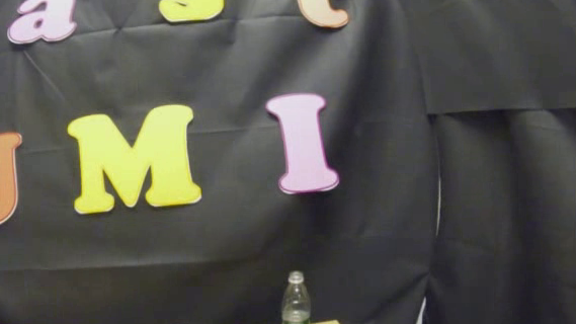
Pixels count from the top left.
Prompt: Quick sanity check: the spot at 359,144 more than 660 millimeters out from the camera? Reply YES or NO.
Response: YES

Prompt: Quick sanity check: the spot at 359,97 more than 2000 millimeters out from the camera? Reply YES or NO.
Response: NO

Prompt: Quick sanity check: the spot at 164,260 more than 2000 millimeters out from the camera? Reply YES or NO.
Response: NO

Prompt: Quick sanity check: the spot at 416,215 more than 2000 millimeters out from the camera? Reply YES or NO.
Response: NO

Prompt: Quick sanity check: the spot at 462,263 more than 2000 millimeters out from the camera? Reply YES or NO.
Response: NO

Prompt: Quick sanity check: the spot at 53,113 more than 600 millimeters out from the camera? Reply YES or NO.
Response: YES

